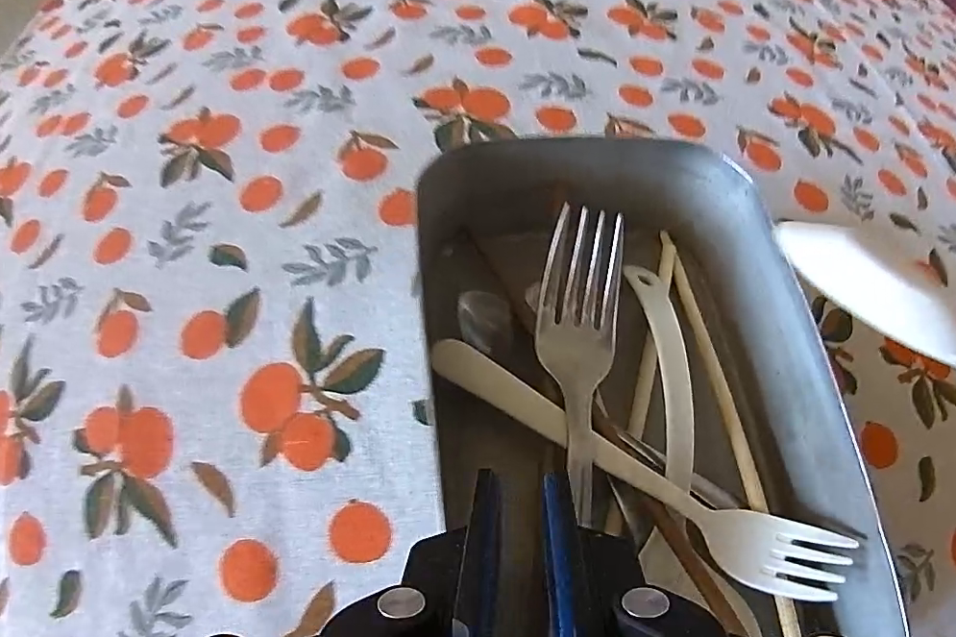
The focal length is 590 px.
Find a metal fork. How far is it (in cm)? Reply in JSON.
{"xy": [580, 288], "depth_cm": 19.5}
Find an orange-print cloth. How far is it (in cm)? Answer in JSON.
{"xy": [132, 427], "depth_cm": 18.7}
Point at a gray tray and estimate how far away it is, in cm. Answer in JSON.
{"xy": [489, 197], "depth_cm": 21.6}
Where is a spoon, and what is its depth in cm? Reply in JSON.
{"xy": [873, 283], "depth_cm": 11.6}
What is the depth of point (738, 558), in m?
0.164
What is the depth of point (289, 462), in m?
0.189
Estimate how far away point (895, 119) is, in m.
0.339
